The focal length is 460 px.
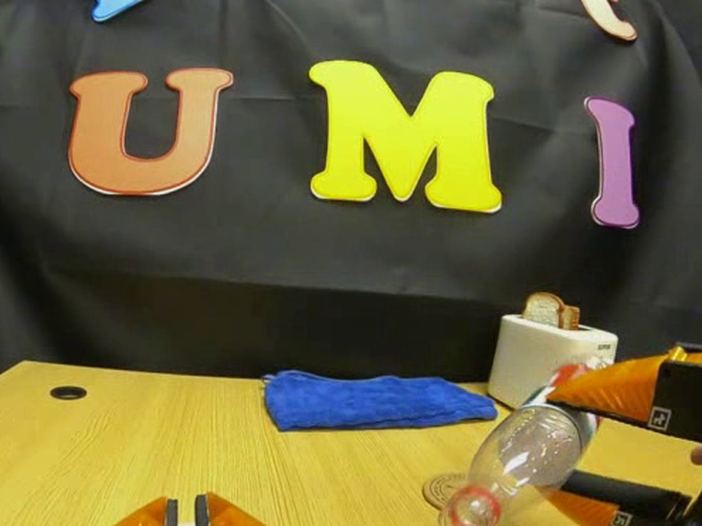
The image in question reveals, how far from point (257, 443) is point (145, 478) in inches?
5.64

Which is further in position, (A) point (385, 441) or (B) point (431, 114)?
(B) point (431, 114)

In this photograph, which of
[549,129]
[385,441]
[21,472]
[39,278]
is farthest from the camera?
[549,129]

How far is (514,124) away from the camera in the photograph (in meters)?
0.753

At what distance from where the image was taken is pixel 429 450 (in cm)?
46.2

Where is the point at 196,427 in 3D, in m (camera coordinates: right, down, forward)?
(-0.159, 0.203, 0.434)

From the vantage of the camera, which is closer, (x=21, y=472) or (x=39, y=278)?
(x=21, y=472)

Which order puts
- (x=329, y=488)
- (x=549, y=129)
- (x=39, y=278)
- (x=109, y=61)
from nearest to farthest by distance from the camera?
(x=329, y=488) → (x=39, y=278) → (x=109, y=61) → (x=549, y=129)

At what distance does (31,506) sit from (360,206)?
0.620 m

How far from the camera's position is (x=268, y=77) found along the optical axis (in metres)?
0.704

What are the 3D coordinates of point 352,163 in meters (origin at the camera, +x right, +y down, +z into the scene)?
(0.010, -0.178, 0.706)

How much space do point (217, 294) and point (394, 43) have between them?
596mm

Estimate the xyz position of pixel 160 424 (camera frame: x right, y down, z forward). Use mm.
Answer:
(-197, 200, 423)

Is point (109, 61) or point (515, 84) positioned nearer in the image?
point (109, 61)

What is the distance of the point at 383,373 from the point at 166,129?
572mm

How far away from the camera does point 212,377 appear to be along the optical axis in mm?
628

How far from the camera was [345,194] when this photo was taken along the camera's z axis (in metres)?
0.700

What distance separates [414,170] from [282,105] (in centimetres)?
24.2

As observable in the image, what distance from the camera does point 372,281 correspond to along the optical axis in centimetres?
69.5

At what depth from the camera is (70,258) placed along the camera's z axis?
1.951ft

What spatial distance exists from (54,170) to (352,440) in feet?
2.105

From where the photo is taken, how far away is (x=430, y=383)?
650 mm

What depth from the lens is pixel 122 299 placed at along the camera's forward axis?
0.616 meters
